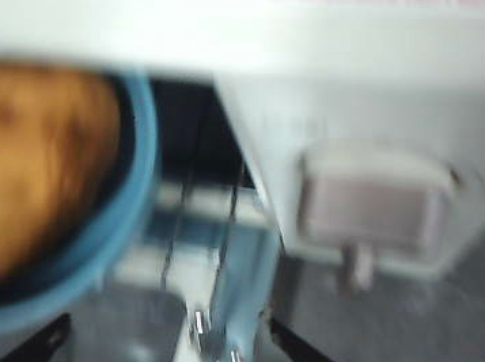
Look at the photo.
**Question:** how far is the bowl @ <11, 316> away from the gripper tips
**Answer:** 78 mm

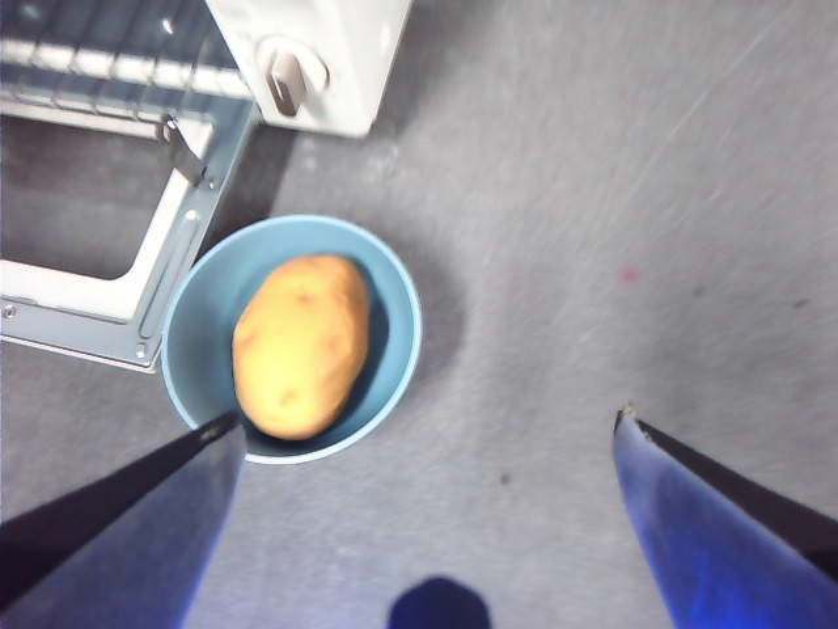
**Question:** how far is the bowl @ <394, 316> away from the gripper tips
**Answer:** 175 mm

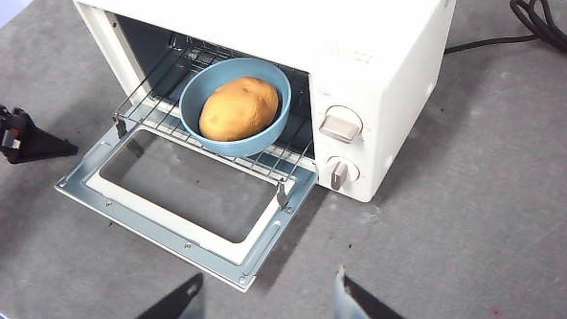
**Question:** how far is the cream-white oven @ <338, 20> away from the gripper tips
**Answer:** 320 mm

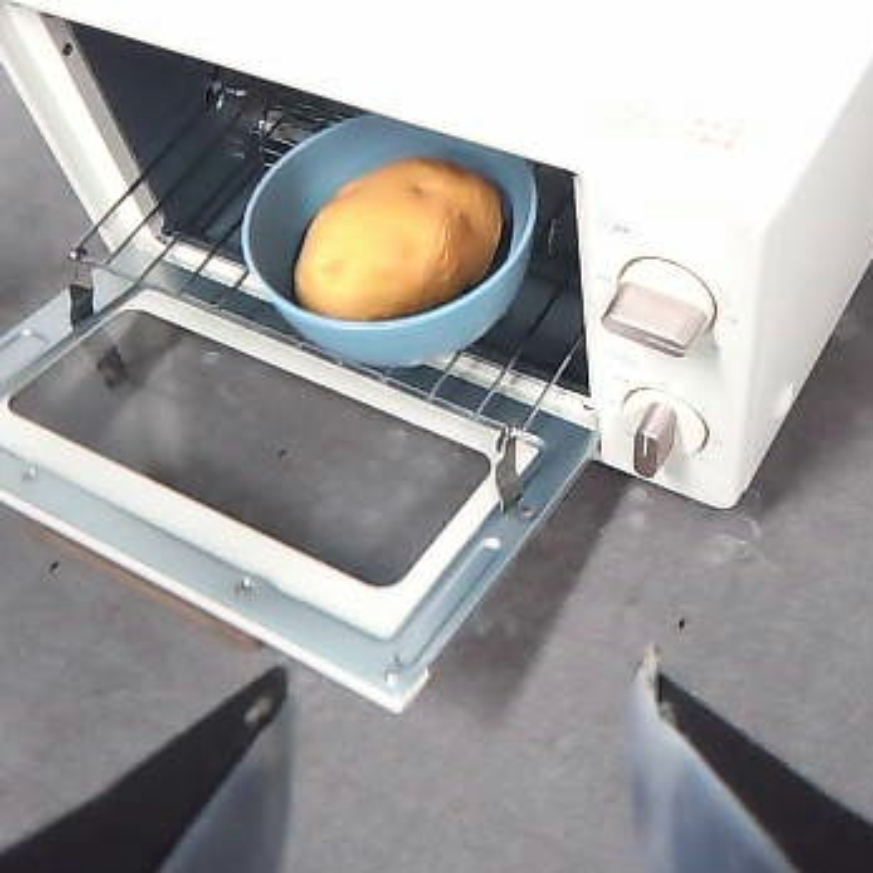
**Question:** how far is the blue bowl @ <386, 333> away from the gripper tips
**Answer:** 304 mm

